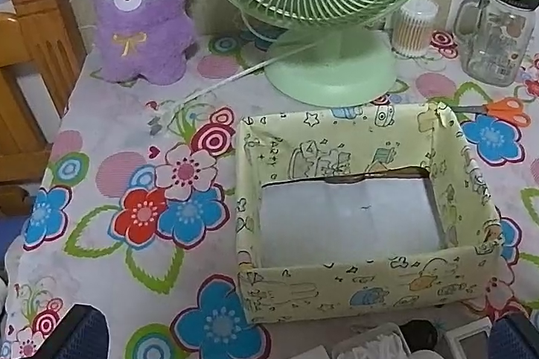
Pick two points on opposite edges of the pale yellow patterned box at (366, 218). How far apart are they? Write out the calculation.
Physical size ≈ 17.5 cm
Opposite edges: (356, 108), (375, 310)
Size in the image = √((375 − 356)² + (310 − 108)²) = 203 px
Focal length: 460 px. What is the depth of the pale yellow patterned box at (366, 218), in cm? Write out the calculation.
Distance = focal length × physical size ÷ size in the image = 460 × 17.5 ÷ 203 = 39.7 cm
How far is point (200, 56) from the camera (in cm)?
61.7
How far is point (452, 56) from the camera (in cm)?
62.3
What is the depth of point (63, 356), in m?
0.085
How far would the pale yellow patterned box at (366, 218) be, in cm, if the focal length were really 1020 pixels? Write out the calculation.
Distance = focal length × physical size ÷ size in the image = 1020 × 17.5 ÷ 203 = 87.9 cm
